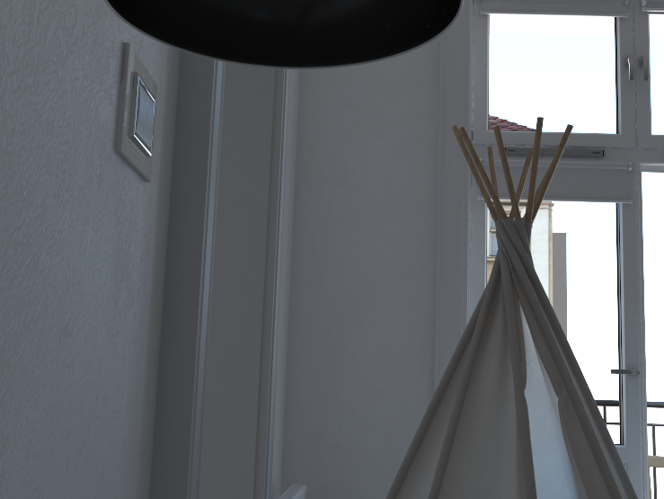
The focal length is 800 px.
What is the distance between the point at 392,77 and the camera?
9.59 feet

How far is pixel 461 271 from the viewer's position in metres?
2.74

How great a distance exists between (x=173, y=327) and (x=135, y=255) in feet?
0.53

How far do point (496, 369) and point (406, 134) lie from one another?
1.16m

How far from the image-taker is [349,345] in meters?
2.74

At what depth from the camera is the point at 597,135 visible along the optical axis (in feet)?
9.75

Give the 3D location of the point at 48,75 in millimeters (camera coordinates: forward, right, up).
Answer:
(717, -249, 153)

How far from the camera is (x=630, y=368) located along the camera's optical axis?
9.18ft

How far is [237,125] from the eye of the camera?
2050 mm

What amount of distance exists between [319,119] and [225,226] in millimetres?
1021

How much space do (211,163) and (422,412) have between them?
1725 mm

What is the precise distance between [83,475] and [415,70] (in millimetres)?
2355

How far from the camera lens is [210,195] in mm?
1186

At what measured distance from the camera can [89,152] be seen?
32.2 inches

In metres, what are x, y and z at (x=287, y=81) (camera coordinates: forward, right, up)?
(2.13, -0.12, 0.44)

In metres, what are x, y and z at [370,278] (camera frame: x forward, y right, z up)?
(2.78, 0.14, -0.10)

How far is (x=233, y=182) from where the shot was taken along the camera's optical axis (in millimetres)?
2021

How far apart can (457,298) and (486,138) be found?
659 millimetres

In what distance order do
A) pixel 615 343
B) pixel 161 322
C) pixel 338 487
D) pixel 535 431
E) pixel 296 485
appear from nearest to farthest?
1. pixel 161 322
2. pixel 535 431
3. pixel 296 485
4. pixel 338 487
5. pixel 615 343

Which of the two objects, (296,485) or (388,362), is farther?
(388,362)

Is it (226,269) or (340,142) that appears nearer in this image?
(226,269)

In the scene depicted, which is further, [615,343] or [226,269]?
[615,343]

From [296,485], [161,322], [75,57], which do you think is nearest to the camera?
[75,57]
